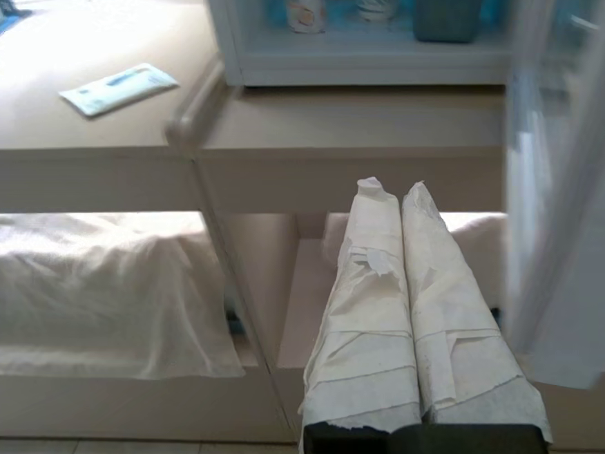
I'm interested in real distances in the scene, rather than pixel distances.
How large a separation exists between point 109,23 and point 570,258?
0.91 meters

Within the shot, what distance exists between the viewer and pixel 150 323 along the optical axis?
2.924ft

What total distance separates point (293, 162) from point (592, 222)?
0.37 metres

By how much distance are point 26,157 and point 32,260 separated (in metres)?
0.43

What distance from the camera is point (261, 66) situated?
56.2 cm

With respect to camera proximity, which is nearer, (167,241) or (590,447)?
(167,241)

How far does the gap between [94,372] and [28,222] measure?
32.2 cm

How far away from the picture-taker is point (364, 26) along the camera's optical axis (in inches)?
22.81

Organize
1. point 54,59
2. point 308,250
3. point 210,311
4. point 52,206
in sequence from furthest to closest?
point 308,250, point 210,311, point 54,59, point 52,206

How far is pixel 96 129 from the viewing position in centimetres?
56.8

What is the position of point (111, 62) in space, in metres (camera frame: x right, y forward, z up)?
(-0.283, 0.718, 0.246)

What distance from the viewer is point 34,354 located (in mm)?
957

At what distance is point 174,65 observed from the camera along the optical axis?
68.3cm

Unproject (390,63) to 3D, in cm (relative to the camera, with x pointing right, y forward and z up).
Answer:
(10.5, 52.9, 19.5)

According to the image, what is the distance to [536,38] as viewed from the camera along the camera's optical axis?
1.369 ft

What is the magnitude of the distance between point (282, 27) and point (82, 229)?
578 mm

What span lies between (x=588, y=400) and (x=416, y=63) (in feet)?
2.49

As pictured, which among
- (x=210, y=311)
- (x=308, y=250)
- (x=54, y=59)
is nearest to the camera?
(x=54, y=59)

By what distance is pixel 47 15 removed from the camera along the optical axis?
0.94 meters

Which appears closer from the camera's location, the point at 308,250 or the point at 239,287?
the point at 239,287

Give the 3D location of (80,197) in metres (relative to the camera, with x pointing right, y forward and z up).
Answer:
(-0.274, 0.599, 0.036)

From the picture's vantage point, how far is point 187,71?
0.67 m

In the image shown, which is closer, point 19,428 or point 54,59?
point 54,59
